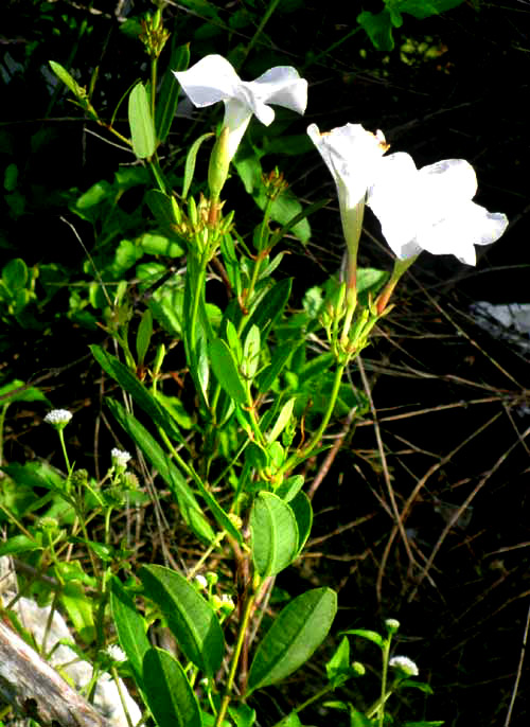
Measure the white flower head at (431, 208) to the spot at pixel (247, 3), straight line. 38.6 centimeters
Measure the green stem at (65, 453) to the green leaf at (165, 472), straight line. 5.9 centimeters
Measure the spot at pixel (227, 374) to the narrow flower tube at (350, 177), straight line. 9.4 centimeters
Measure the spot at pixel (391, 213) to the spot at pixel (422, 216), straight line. 1.7 centimeters
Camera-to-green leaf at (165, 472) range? 62.2 centimeters
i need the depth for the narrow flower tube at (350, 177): 55.2 centimeters
